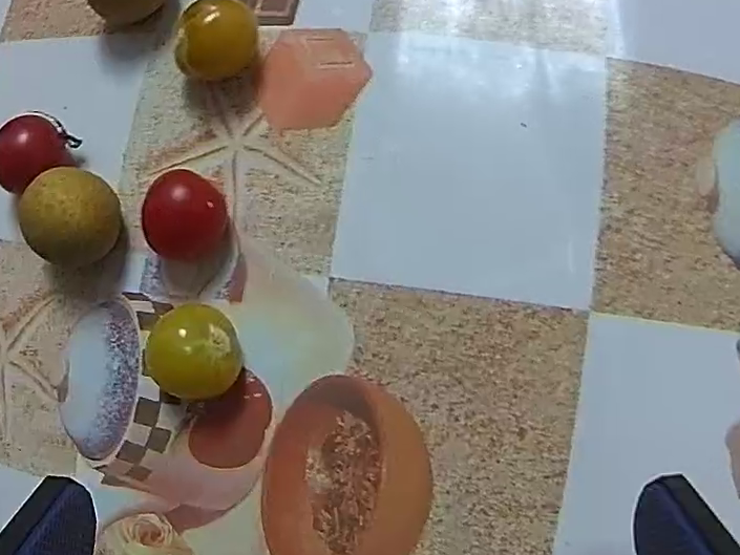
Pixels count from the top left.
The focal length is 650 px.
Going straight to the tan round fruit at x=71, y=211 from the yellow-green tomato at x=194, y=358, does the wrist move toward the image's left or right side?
Left

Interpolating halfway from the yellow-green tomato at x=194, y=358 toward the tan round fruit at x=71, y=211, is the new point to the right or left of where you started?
Left

